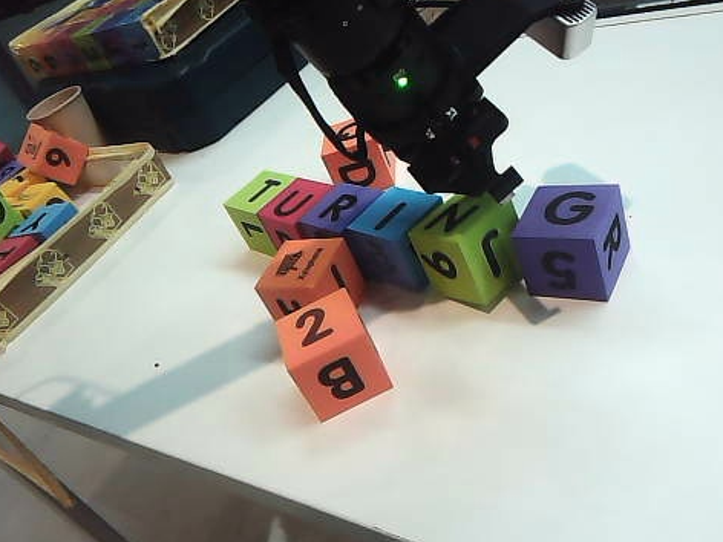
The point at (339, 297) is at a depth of 43 cm.
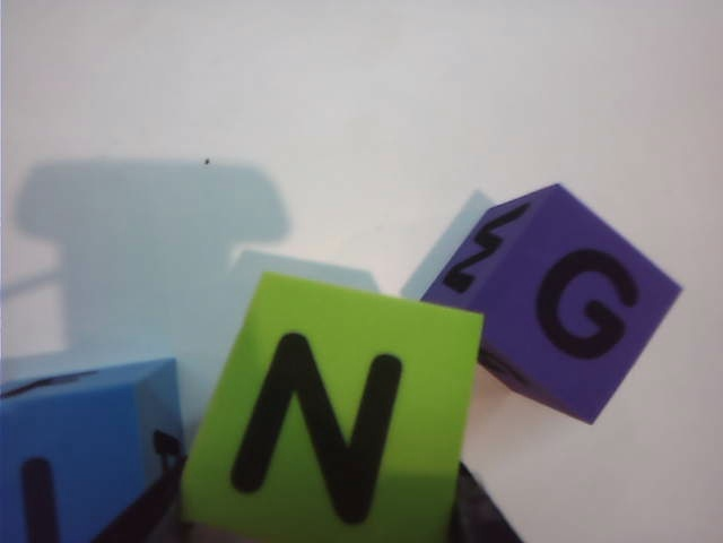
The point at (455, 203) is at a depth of 19 cm.
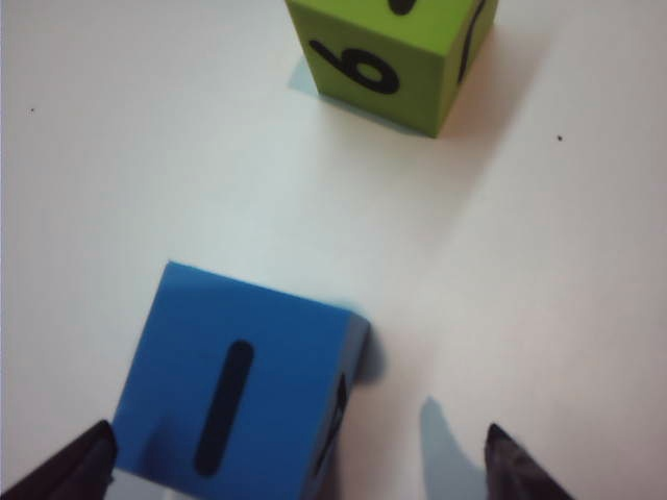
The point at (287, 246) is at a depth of 17 cm.
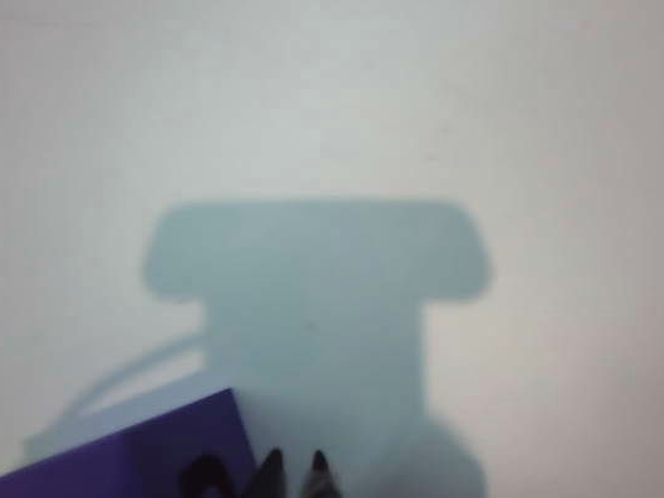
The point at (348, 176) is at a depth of 14 cm.
